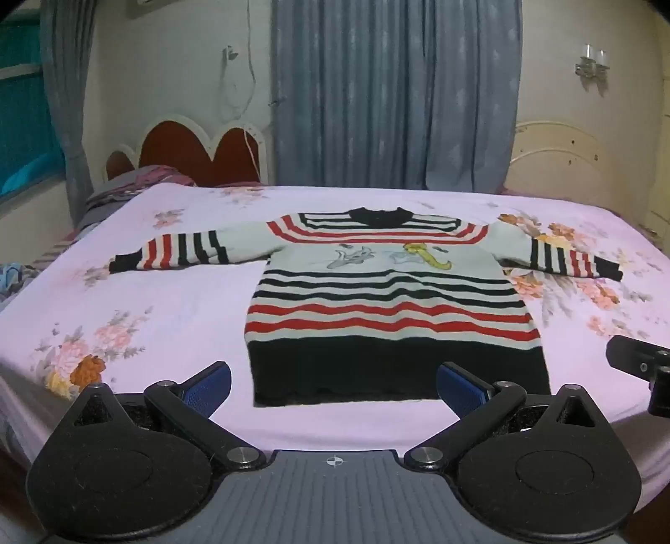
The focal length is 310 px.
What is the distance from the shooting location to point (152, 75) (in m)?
1.601

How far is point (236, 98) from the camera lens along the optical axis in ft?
5.677

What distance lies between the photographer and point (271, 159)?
1924 millimetres

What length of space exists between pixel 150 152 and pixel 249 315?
216.0cm

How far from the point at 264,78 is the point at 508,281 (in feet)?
6.338

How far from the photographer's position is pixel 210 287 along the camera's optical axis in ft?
1.657

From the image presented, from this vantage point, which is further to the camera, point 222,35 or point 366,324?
point 222,35

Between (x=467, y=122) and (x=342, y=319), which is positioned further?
(x=467, y=122)

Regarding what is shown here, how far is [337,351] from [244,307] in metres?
0.166

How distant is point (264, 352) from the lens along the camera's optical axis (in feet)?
1.253

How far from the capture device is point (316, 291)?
19.31 inches

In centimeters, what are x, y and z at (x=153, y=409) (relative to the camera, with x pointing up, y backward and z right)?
(-3.7, -8.1, -5.6)

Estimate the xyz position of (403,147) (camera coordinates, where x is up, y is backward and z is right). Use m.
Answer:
(0.893, -1.805, 0.431)

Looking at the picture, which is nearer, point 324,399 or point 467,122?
point 324,399

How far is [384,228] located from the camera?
27.83 inches

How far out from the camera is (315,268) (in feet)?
1.815

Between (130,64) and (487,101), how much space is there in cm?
256.3

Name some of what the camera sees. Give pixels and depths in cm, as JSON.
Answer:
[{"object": "small striped sweater", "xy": [385, 293], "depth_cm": 48.2}, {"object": "cream headboard", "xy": [561, 154], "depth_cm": 167.2}, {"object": "red heart-shaped headboard", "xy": [188, 154], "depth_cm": 189.2}]
